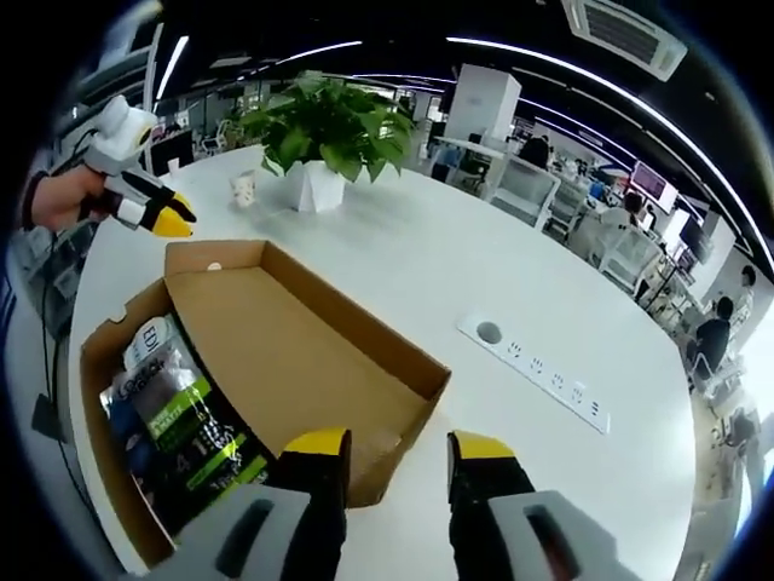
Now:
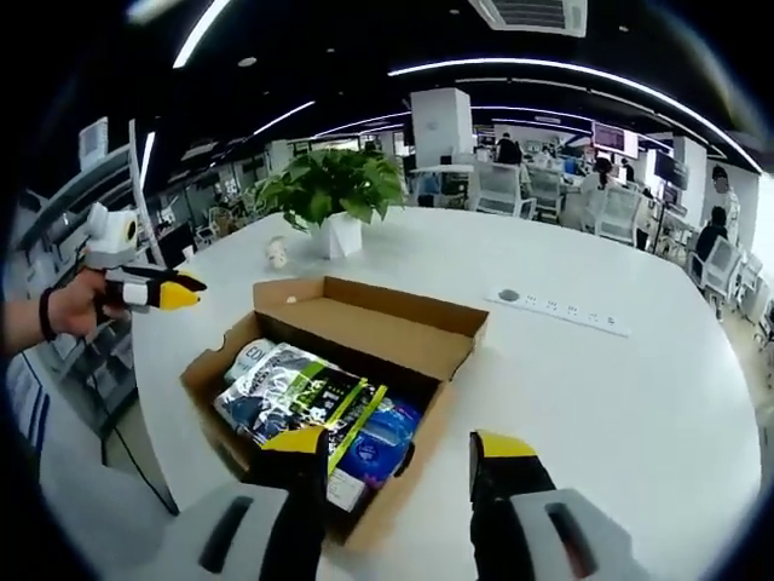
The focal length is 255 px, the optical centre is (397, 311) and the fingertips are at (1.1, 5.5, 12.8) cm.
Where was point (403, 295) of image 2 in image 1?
[351, 308]
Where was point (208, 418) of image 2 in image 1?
[92, 413]
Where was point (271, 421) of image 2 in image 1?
[139, 452]
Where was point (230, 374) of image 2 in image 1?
[125, 356]
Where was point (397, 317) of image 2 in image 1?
[335, 332]
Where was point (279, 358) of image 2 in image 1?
[164, 363]
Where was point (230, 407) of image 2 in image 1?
[110, 411]
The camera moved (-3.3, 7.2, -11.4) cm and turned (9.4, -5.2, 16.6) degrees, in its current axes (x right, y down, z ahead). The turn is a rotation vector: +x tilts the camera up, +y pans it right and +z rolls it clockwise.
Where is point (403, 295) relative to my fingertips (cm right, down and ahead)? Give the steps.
In image 1: (351, 308)
Lens distortion: small
Corrected for the turn = (351, 308) rotated by (-9.4, 5.2, -16.6) degrees = (381, 359)
Parallax in y = 359 - 295 = 64 px
Pixels from centre = 359 - 311 = 48 px
Depth = (focal length · move down - pixels from centre · move ahead) / parallax = (255 · 7.2 - 48 · (-11.4)) / 64 = (1836 - (-547.2)) / 64 = 2383.2 / 64 = 37.2 cm
Right of the camera = (x - centre x) · depth / focal length = (403 - 397) · 37.2 / 255 = 0.9 cm
Down from the camera = (y - centre y) · depth / focal length = (295 - 311) · 37.2 / 255 = -2.3 cm
Offset = (right, down, depth) - fingertips = (0.9, -2.3, 37.2) - (1.1, 5.5, 12.8) = (-0.2, -7.8, 24.4) cm
Between the fingers? no
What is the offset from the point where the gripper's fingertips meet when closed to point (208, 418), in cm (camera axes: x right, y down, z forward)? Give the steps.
In image 1: (92, 413)
Lens distortion: too large to triangulate
Estimated depth ≈ 20.2 cm
Right of the camera ≈ -20.4 cm
Down from the camera ≈ 11.5 cm
Offset = (right, down, depth) - fingertips = (-20.4, 11.5, 20.2) - (1.1, 5.5, 12.8) = (-21.5, 6.0, 7.4) cm
Between the fingers? no
